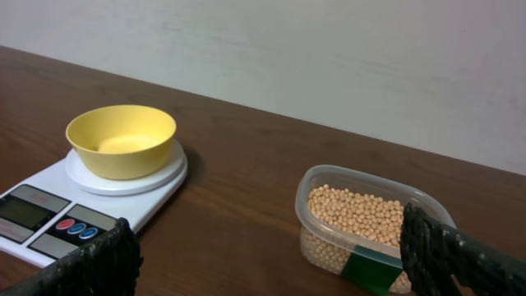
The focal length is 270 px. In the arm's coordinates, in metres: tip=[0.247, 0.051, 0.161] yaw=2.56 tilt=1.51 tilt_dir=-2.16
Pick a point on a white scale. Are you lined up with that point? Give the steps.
White scale: at (62, 206)
Spot straight below the gripper: below the picture
Offset right in the picture ≈ -0.192 m
Offset up in the picture ≈ 0.150 m
Picture right, in the arm's axes = (cos(yaw), sin(yaw)) = (cos(2.56), sin(2.56)) = (-0.836, 0.549)
Picture up, in the arm's axes = (-sin(yaw), cos(yaw)) = (-0.549, -0.836)
Move = offset right × picture right + offset up × picture up = -0.192 × (-0.836, 0.549) + 0.150 × (-0.549, -0.836) = (0.078, -0.231) m
Target = tip + move = (0.247, 0.051) + (0.078, -0.231) = (0.325, -0.180) m
Length of the move = √(0.078² + (-0.231)²) = 0.244 m
Lined up (within 0.02 m)? 0.244 ≥ 0.02, so no
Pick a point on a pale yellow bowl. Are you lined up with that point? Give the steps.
Pale yellow bowl: at (119, 136)
Spot straight below the gripper: below the picture
Offset right in the picture ≈ -0.179 m
Offset up in the picture ≈ 0.258 m
Picture right, in the arm's axes = (cos(yaw), sin(yaw)) = (cos(2.56), sin(2.56)) = (-0.836, 0.549)
Picture up, in the arm's axes = (-sin(yaw), cos(yaw)) = (-0.549, -0.836)
Move = offset right × picture right + offset up × picture up = -0.179 × (-0.836, 0.549) + 0.258 × (-0.549, -0.836) = (0.008, -0.314) m
Target = tip + move = (0.247, 0.051) + (0.008, -0.314) = (0.255, -0.263) m
Length of the move = √(0.008² + (-0.314)²) = 0.314 m
Lined up (within 0.02 m)? 0.314 ≥ 0.02, so no
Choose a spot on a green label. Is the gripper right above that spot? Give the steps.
Green label: at (373, 268)
Spot straight below the gripper: below the picture
Offset right in the picture ≈ 0.119 m
Offset up in the picture ≈ 0.092 m
Picture right, in the arm's axes = (cos(yaw), sin(yaw)) = (cos(2.56), sin(2.56)) = (-0.836, 0.549)
Picture up, in the arm's axes = (-sin(yaw), cos(yaw)) = (-0.549, -0.836)
Move = offset right × picture right + offset up × picture up = 0.119 × (-0.836, 0.549) + 0.092 × (-0.549, -0.836) = (-0.150, -0.012) m
Target = tip + move = (0.247, 0.051) + (-0.150, -0.012) = (0.097, 0.039) m
Length of the move = √((-0.150)² + (-0.012)²) = 0.150 m
Lined up (within 0.02 m)? 0.150 ≥ 0.02, so no
